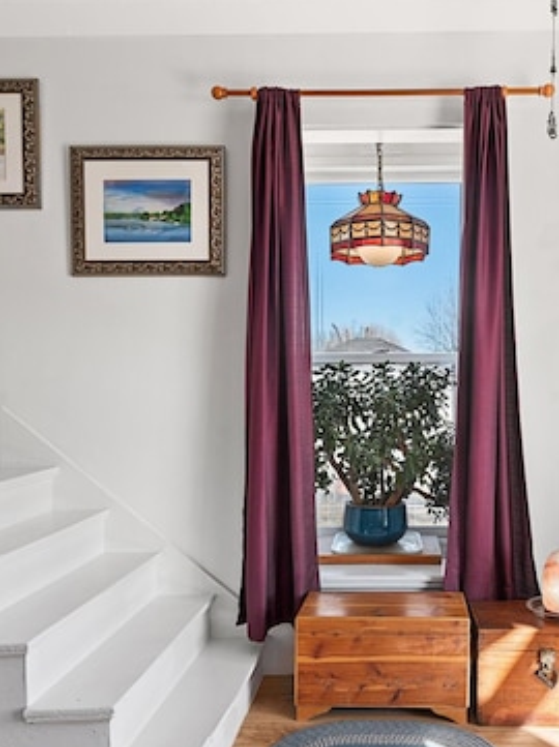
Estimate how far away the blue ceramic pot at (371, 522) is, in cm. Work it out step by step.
Endpoints: (342, 524), (407, 524)
True span ≈ 26.5 cm
Span in the image = 407 - 342 = 65 px
Focal length ≈ 710 px
Depth = focal length × true span / span in the image = 710 × 26.5 / 65 = 289.5 cm
